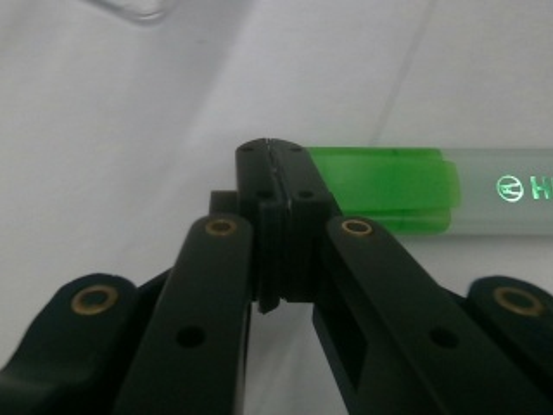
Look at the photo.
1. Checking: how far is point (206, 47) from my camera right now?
4.6 in
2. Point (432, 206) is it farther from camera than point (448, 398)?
Yep
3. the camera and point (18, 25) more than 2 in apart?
Yep
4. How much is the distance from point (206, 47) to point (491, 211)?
3.9 in
